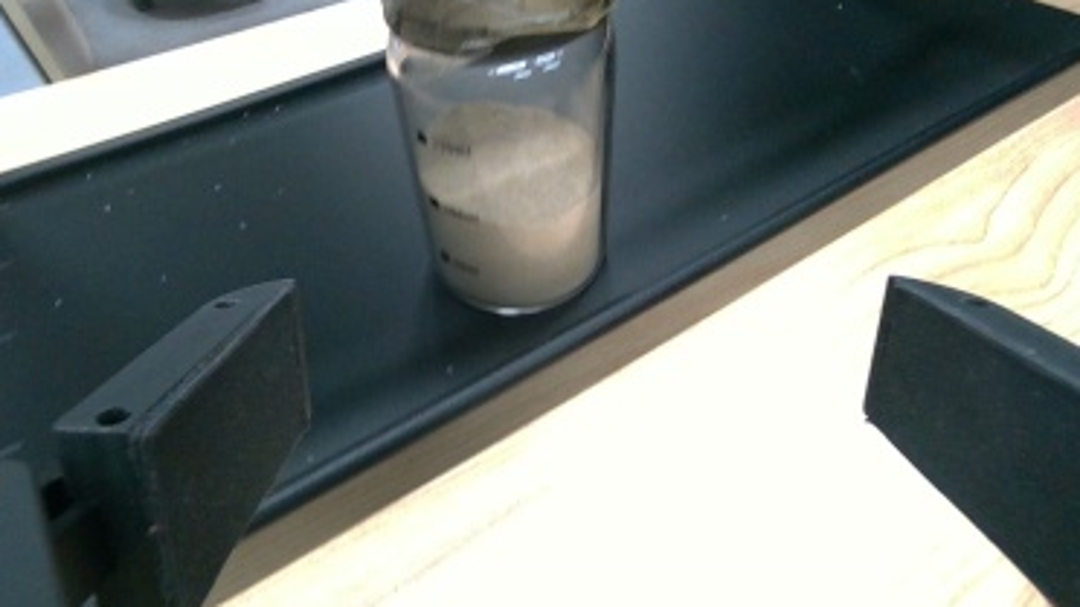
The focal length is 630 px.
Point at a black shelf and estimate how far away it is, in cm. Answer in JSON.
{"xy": [195, 242], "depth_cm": 22.7}
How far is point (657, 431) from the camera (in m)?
0.181
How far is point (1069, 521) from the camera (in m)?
0.065
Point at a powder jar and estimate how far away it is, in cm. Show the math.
Location: (512, 137)
Endpoints: (402, 117), (605, 117)
Size in the image = 605 - 402 = 203 px
Real size ≈ 5.2 cm
Depth = focal length * real size / size in the image = 630 * 5.2 / 203 = 16.1 cm
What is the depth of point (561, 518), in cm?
16.5
